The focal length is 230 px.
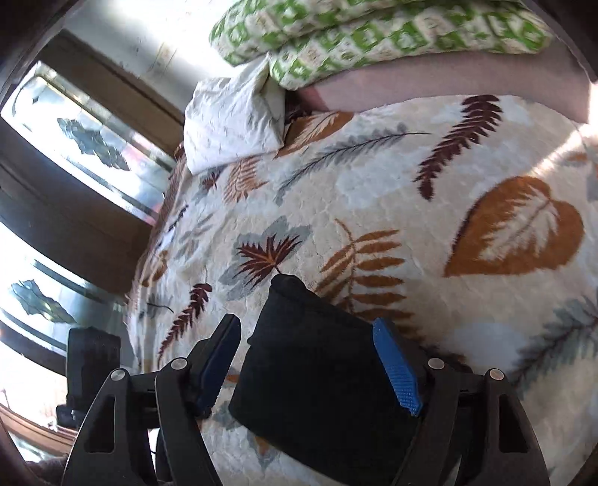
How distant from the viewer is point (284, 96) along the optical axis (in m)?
0.408

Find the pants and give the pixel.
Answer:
[318,381]

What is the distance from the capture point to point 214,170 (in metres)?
0.565

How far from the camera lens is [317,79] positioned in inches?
12.37

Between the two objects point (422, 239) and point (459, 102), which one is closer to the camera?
point (422, 239)

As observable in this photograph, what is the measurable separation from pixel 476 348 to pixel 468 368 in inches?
0.63

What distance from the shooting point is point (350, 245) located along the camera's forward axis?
241mm

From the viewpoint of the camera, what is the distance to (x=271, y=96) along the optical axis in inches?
15.32

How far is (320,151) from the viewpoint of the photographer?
1.154 feet

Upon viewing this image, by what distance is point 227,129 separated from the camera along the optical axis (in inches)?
16.78

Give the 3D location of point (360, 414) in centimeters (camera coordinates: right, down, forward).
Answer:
(3.8, 11.0, 12.9)

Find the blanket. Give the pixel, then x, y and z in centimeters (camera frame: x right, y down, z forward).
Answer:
(467,224), at (14.9, -3.0, 17.2)

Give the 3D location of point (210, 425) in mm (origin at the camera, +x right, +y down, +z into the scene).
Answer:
(-124, 224, 224)

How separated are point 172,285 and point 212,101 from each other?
1.465ft

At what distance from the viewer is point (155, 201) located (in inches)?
38.11

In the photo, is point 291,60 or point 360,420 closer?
point 360,420

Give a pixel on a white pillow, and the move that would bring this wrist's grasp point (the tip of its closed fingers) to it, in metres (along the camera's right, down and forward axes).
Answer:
[235,123], offset (-0.148, -0.315, 0.281)

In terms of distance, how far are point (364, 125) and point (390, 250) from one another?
0.238m

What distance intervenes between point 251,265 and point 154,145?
41.28 inches

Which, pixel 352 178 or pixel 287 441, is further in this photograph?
pixel 352 178
